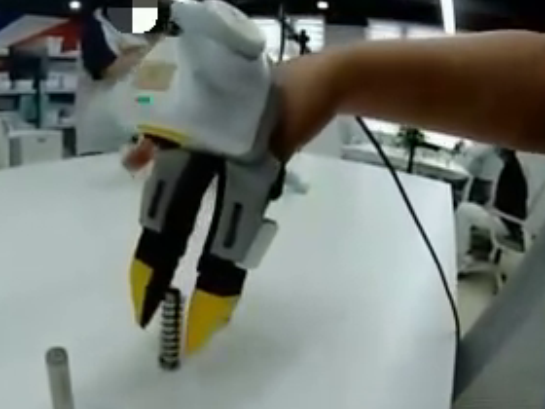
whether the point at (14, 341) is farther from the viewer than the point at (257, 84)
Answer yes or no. yes
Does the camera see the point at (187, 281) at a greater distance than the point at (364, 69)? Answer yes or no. yes
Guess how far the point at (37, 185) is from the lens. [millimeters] 816 millimetres
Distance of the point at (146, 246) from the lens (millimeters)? 256 millimetres
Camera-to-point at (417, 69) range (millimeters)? 269 millimetres
